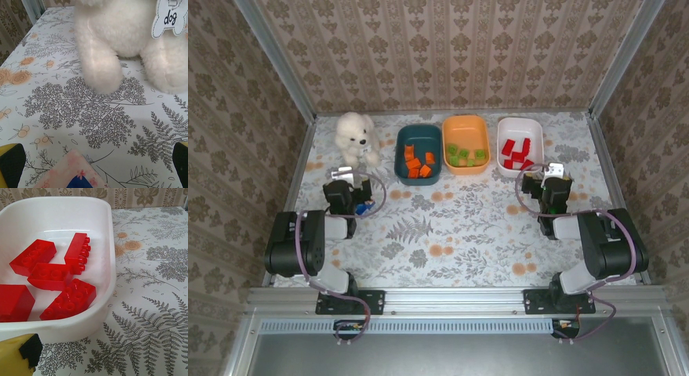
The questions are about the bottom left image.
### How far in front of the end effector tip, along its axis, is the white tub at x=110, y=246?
10.0 cm

